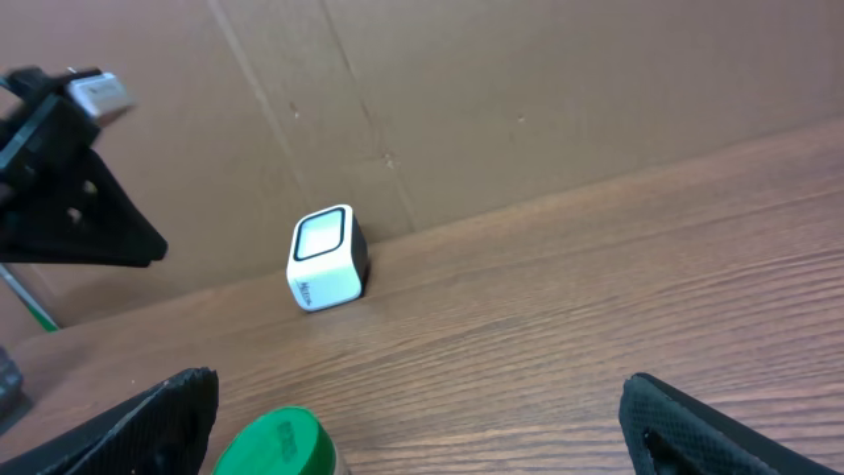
What's the lateral misalignment of the boxy white scanner relative to the jaws?
11.1 cm left
How far must I push the gripper forward so the fingertips line up with the boxy white scanner?
39.5 cm
